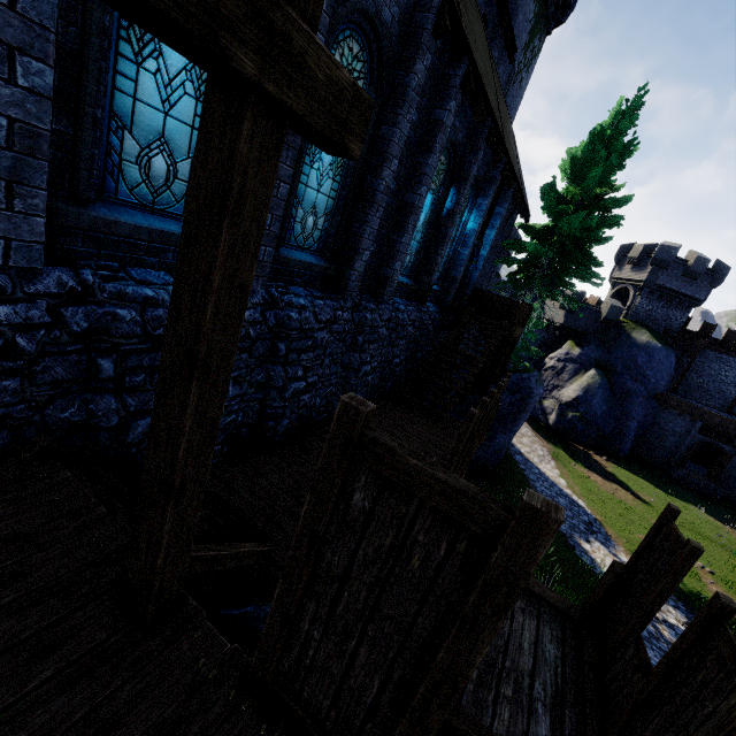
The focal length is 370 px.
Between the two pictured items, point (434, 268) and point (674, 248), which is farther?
point (674, 248)

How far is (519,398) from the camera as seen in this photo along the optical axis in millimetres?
18016

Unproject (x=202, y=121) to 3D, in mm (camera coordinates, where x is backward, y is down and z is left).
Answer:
(-1784, -1196, 800)

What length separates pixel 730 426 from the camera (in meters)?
28.8

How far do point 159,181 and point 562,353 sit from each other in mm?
35903

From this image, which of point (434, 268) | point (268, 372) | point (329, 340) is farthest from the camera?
point (434, 268)

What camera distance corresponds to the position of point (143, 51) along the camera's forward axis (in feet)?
12.8

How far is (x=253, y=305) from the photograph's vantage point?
620 centimetres

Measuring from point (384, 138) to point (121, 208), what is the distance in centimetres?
538

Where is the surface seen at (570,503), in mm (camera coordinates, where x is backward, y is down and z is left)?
(-20328, 7464, -11212)

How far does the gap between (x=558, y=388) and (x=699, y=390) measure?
14549 millimetres

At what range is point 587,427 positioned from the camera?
30375 millimetres

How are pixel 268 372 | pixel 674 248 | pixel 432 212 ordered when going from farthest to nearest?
pixel 674 248 > pixel 432 212 > pixel 268 372

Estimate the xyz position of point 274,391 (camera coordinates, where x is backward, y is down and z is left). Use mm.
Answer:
(-7117, 456, 1813)

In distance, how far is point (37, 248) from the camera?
3.46m

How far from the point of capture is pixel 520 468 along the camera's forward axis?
2236 cm

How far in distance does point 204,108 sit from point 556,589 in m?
16.3

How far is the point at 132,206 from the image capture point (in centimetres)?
444

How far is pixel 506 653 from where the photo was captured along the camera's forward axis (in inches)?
188

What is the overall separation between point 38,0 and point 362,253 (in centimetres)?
592

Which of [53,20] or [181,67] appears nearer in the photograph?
[53,20]

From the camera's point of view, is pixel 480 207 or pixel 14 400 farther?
pixel 480 207

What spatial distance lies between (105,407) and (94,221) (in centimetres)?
211
